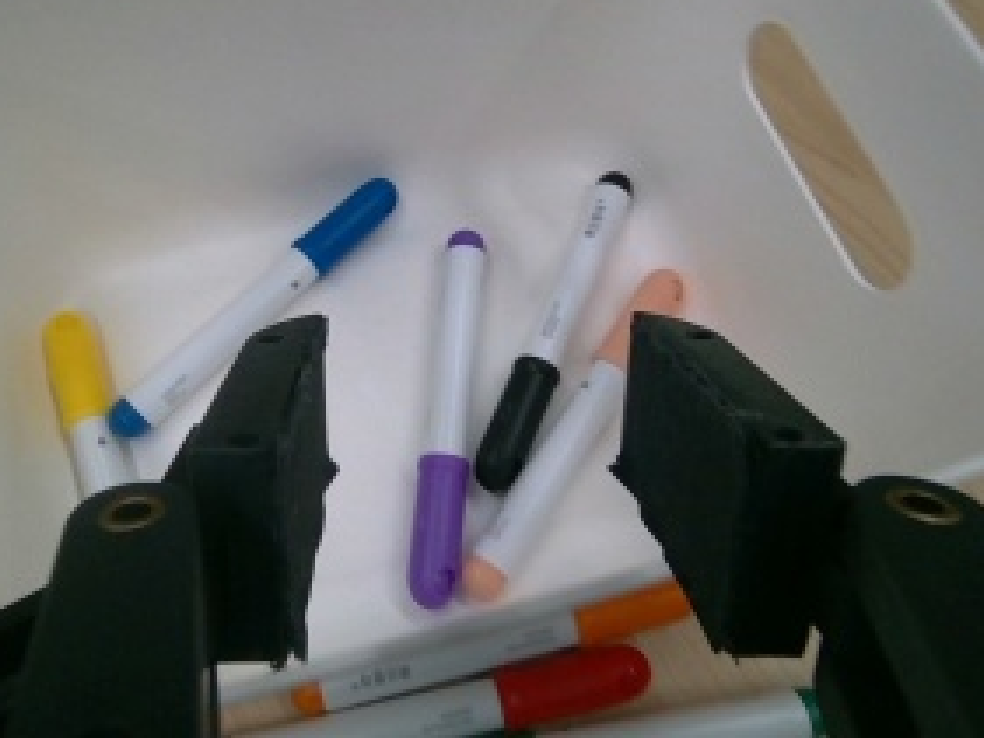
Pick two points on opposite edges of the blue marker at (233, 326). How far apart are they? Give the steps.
True size ≈ 13.3 cm
Edge pixels: (114, 433), (391, 185)
Size in pixels = √((391 - 114)² + (433 - 185)²) = 372 px
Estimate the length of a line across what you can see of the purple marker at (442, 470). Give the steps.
True size ≈ 13.4 cm
Edge pixels: (431, 607), (462, 230)
Size in pixels = √((462 - 431)² + (607 - 230)²) = 378 px
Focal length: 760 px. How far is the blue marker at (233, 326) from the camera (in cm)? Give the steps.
Distance from the camera = focal length × true size / size in pixels = 760 × 13.3 / 372 = 27.2 cm
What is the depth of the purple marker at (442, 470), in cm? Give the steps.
Distance from the camera = focal length × true size / size in pixels = 760 × 13.4 / 378 = 26.9 cm
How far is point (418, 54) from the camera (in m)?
0.252
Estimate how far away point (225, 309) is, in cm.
27.6
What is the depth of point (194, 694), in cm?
5.1
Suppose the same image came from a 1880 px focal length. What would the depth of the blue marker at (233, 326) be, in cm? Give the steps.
Distance from the camera = focal length × true size / size in pixels = 1880 × 13.3 / 372 = 67.2 cm
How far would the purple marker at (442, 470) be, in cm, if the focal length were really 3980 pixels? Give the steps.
Distance from the camera = focal length × true size / size in pixels = 3980 × 13.4 / 378 = 141.1 cm
